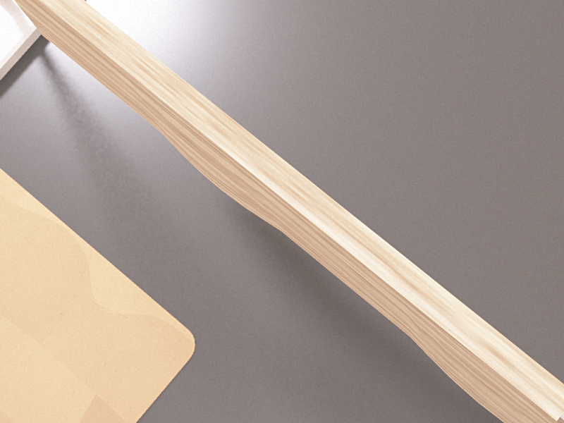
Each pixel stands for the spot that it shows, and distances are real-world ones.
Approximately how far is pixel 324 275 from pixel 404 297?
25.6 centimetres

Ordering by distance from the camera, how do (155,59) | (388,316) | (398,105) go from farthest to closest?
(398,105), (388,316), (155,59)

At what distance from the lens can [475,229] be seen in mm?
752

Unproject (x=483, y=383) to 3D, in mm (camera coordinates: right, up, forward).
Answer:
(73, -63, 535)

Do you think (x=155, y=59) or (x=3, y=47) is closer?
(x=155, y=59)

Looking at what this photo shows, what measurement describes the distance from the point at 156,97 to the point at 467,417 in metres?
0.264

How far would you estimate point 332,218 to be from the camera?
518mm

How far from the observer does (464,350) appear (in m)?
0.506

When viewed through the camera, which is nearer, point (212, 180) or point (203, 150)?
point (203, 150)

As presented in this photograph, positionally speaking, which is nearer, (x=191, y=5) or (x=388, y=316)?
(x=388, y=316)

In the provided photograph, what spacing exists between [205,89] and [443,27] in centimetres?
13.4

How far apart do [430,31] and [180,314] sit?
202 mm

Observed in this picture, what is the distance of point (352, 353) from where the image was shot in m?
0.747

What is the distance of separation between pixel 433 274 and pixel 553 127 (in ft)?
0.324

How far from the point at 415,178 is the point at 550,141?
7.2cm

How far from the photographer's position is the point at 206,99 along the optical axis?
1.786ft

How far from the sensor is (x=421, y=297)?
19.85 inches

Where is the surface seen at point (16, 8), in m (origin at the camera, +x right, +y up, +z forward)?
(-0.149, 0.114, 0.824)

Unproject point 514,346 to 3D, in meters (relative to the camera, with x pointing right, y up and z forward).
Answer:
(0.078, -0.045, 0.494)

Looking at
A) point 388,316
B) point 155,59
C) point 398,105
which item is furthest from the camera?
point 398,105

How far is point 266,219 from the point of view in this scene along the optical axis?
0.620 m

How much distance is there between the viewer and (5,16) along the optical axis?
833 mm

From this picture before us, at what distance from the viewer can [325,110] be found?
2.586ft
